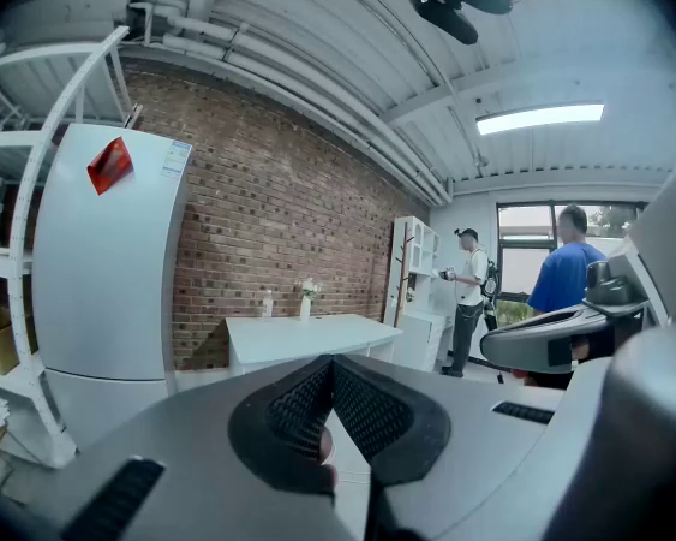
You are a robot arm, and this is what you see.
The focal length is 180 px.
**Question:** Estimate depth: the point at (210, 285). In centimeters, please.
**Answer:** approximately 98.6 cm

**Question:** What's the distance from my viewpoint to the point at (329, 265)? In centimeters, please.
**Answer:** approximately 160.2 cm

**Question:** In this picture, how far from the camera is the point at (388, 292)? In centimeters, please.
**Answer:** approximately 214.2 cm

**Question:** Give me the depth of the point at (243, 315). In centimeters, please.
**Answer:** approximately 113.6 cm

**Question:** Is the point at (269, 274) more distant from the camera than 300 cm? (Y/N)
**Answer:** N

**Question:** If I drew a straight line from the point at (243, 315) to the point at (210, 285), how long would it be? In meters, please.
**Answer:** approximately 0.301 m

